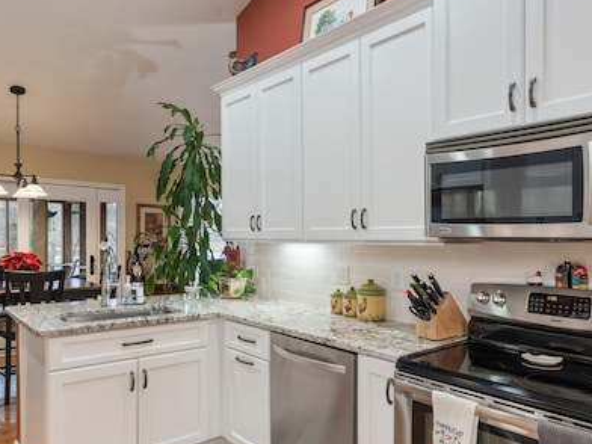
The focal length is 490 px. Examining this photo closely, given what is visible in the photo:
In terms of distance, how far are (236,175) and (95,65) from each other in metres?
2.03

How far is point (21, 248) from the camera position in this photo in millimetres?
5505

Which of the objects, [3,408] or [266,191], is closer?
[266,191]

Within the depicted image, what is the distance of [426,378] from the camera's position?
167cm

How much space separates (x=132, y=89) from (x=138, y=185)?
1973mm

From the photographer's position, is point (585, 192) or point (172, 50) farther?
point (172, 50)

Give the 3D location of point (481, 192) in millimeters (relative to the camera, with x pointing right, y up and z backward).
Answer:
(701, 108, -1874)

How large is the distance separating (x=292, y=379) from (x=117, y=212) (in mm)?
4701

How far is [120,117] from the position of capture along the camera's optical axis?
17.4 ft

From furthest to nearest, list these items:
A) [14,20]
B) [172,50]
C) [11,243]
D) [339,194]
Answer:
[11,243], [172,50], [14,20], [339,194]

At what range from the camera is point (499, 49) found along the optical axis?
183cm

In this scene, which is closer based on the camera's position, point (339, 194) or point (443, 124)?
point (443, 124)

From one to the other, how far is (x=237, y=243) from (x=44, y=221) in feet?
10.3

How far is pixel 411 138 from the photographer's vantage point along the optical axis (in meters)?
2.20

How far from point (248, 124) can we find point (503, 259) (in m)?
1.80

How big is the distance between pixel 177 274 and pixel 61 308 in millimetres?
928

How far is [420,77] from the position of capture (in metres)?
2.18

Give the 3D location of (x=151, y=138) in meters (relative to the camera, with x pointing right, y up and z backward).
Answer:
(-1.74, 1.00, -5.86)

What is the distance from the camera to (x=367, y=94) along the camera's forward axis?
7.90 ft

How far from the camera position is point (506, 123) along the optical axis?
180 cm

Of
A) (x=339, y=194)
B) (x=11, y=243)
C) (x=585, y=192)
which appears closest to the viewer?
(x=585, y=192)

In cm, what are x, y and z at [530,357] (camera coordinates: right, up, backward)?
(85, -49, -176)

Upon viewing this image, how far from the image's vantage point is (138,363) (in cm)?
253
